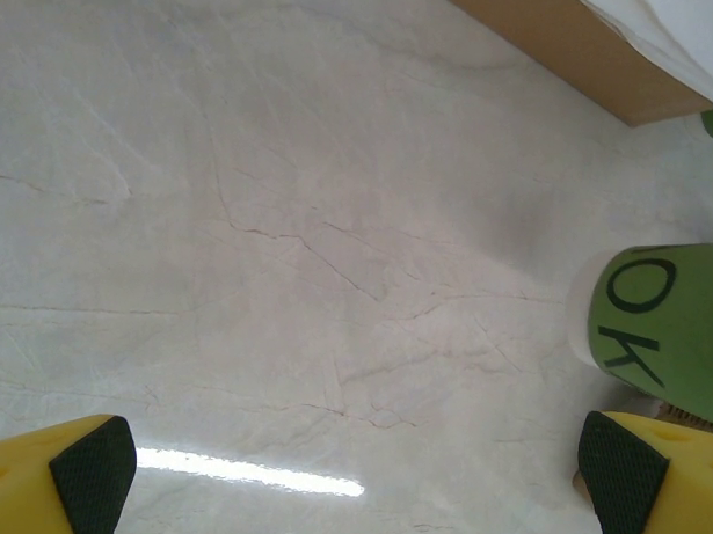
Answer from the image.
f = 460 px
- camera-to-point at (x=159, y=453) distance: 22 cm.
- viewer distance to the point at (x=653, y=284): 19 cm.
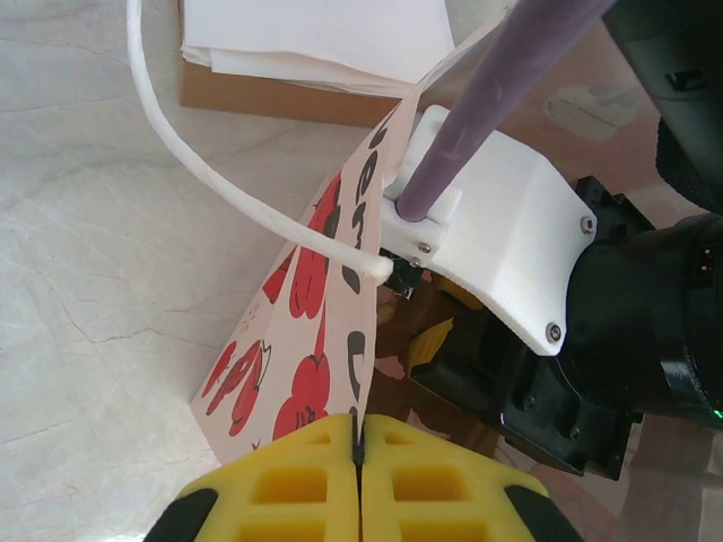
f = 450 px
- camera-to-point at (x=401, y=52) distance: 34 cm.
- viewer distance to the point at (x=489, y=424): 14 cm.
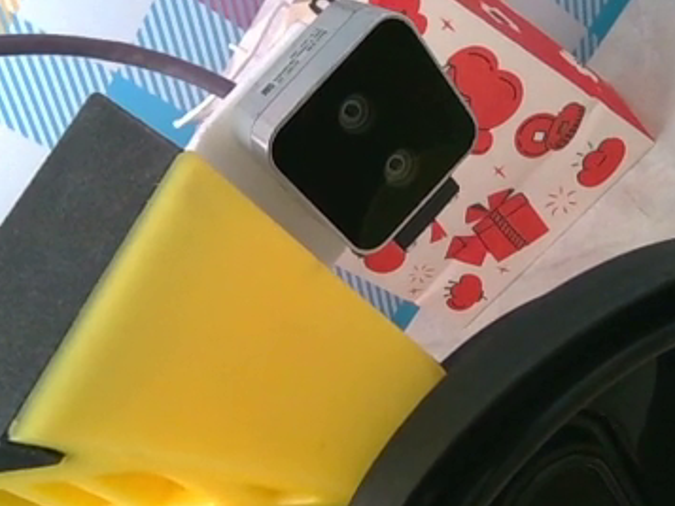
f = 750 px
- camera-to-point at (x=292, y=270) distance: 8 cm.
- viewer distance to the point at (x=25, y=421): 7 cm.
